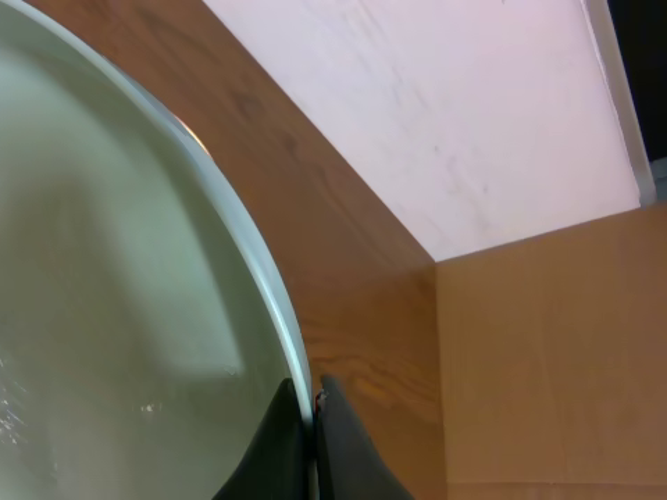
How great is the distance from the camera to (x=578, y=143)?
69.4cm

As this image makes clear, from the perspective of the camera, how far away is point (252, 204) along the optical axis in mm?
515

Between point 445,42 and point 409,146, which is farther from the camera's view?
point 409,146

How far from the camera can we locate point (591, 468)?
2.030 ft

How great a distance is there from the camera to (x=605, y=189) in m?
0.762

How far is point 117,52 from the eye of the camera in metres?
0.409

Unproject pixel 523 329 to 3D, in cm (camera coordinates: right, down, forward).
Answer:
(31.2, 13.2, 77.1)

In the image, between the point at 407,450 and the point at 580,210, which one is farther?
the point at 580,210

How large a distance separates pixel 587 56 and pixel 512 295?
39.4 cm

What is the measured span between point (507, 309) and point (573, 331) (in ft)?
0.358

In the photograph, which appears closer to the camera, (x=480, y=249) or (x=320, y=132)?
(x=320, y=132)

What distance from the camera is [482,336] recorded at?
0.804 m

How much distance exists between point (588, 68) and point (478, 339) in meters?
0.447

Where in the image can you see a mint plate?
(39,278)

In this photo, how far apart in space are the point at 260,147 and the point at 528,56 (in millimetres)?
360

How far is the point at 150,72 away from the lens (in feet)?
1.437

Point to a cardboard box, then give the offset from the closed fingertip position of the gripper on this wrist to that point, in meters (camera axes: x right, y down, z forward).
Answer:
(580,363), offset (0.371, 0.133, 0.599)

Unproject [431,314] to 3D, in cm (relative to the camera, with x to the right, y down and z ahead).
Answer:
(18.2, 12.1, 86.6)

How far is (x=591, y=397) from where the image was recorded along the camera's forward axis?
66.3cm
